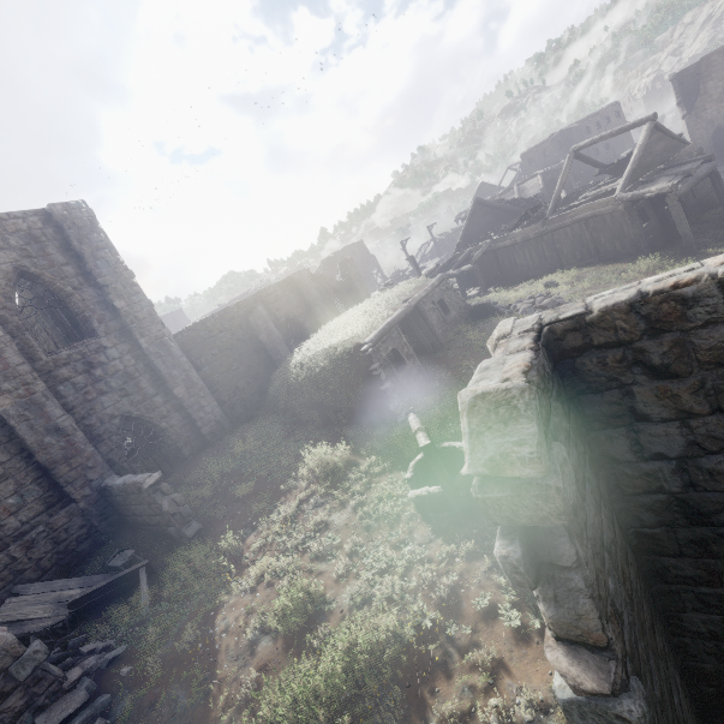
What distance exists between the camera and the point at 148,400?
15283 mm

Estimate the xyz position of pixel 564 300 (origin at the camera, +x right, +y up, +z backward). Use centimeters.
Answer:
(966, 293, -1798)

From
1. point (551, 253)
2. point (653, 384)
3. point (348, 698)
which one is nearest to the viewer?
point (653, 384)

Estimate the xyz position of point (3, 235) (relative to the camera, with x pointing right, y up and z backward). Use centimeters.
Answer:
(-1207, 426, -1314)

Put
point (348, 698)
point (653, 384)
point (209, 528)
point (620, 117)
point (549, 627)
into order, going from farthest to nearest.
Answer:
point (620, 117), point (209, 528), point (348, 698), point (653, 384), point (549, 627)

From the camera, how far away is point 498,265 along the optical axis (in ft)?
93.2

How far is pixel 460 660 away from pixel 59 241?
58.1ft

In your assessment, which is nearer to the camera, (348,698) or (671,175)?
(348,698)

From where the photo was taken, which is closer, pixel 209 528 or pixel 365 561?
pixel 365 561

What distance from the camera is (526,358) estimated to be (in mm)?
3051

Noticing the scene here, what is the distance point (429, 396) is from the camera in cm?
1391

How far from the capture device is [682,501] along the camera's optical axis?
3.66 meters

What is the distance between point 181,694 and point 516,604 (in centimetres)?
626

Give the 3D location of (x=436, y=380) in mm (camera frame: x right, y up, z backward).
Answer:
(2964, -699, -15169)

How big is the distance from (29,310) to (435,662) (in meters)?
23.5

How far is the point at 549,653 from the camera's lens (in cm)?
286

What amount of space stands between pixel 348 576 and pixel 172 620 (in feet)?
13.6

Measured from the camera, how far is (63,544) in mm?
12203

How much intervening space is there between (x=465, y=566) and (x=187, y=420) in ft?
42.0

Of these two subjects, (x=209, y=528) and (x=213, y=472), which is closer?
(x=209, y=528)

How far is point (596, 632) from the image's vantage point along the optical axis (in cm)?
261

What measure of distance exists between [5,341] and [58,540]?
6376mm

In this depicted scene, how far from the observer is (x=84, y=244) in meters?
14.7
